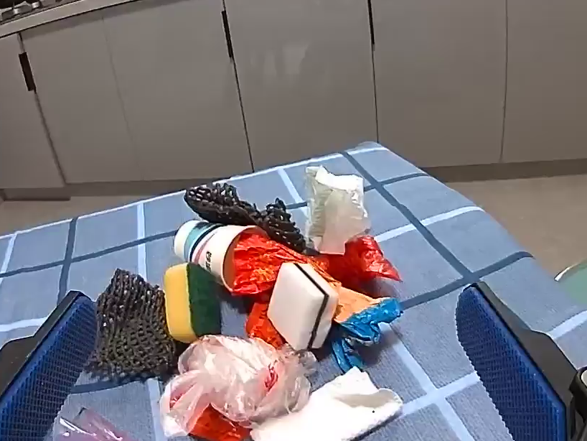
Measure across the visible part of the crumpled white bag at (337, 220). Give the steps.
Physical size ≈ 6.8 cm
Endpoints: (337, 175), (338, 253)
Size in the image = √((338 - 337)² + (253 - 175)²) = 78 px
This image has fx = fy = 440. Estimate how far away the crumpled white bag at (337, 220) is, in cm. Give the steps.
Depth = focal length · physical size / size in the image = 440 · 6.8 / 78 = 38.4 cm
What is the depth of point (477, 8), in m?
1.148
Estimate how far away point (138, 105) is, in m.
1.480
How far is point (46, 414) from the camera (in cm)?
7.7
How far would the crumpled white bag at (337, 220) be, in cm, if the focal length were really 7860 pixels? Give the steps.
Depth = focal length · physical size / size in the image = 7860 · 6.8 / 78 = 685.2 cm
